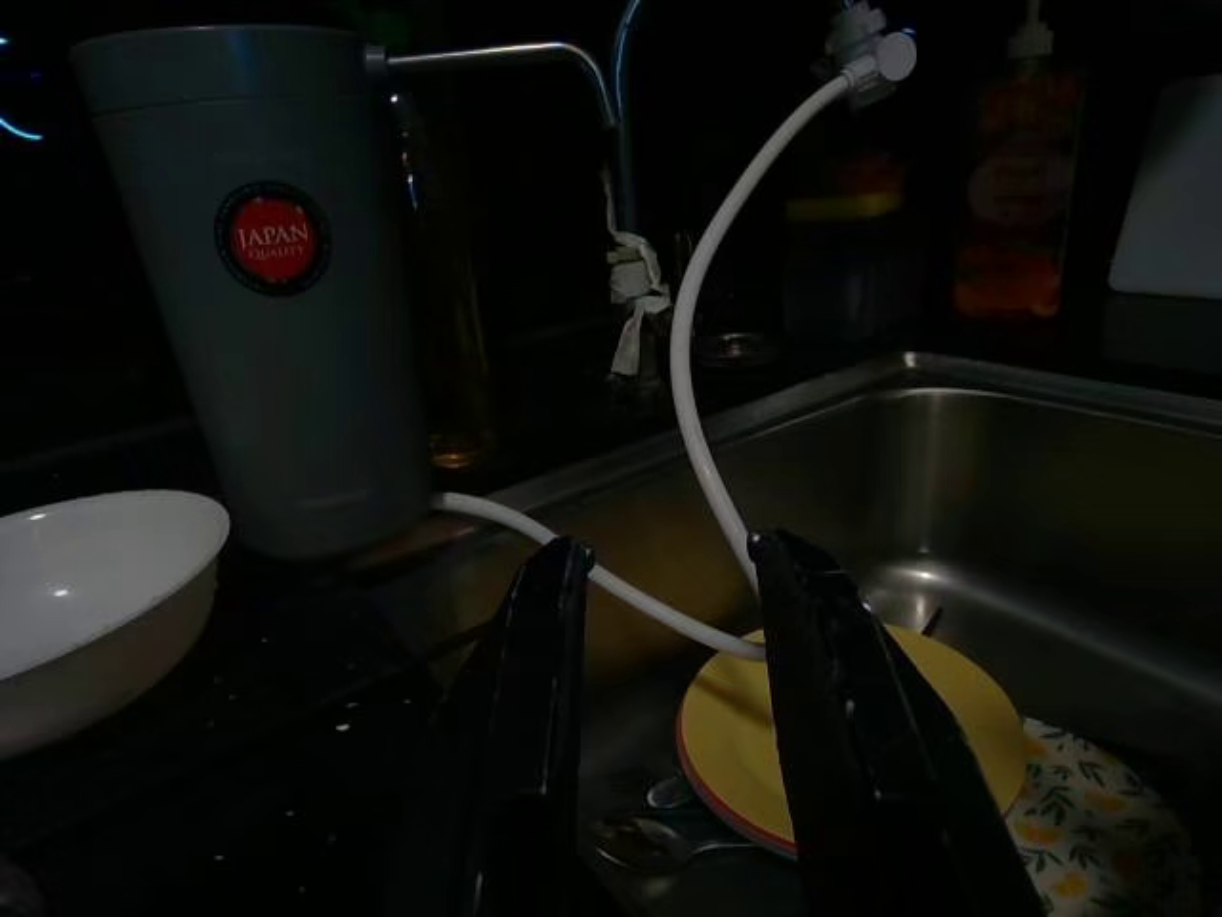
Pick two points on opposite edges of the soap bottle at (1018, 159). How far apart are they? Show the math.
True size ≈ 7.9 cm
Edge pixels: (975, 155), (1072, 165)
Apparent size = √((1072 − 975)² + (165 − 155)²) = 98 px
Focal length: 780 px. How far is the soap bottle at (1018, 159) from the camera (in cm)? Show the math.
Depth = focal length × true size ÷ apparent size = 780 × 7.9 ÷ 98 = 62.9 cm
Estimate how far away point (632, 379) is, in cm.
59.5
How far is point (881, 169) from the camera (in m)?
0.667
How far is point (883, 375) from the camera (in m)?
0.686
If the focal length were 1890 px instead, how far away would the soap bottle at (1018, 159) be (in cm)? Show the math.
Depth = focal length × true size ÷ apparent size = 1890 × 7.9 ÷ 98 = 152.4 cm
